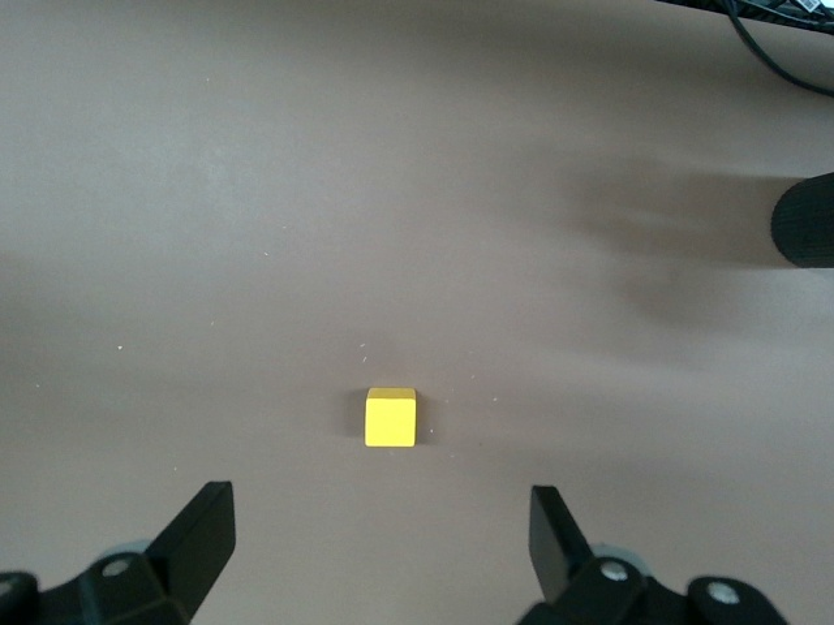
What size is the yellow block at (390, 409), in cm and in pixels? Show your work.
Actual size ~ 5.9 cm
Opposite edges: (390, 388), (390, 445)
Apparent size = 445 - 388 = 57 px
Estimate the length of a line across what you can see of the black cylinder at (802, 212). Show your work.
Actual size ~ 8.5 cm
Opposite edges: (802, 181), (802, 266)
Apparent size = 266 - 181 = 85 px
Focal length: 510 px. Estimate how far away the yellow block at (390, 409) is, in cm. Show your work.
Depth = focal length * actual size / apparent size = 510 * 5.9 / 57 = 52.8 cm
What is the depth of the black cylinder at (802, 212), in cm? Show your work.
Depth = focal length * actual size / apparent size = 510 * 8.5 / 85 = 51.0 cm
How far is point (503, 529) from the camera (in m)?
0.56
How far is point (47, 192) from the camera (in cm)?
53.2
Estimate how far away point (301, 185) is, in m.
0.53
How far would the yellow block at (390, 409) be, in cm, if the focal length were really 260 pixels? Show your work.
Depth = focal length * actual size / apparent size = 260 * 5.9 / 57 = 26.9 cm
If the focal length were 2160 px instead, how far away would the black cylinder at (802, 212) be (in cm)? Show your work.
Depth = focal length * actual size / apparent size = 2160 * 8.5 / 85 = 216.0 cm
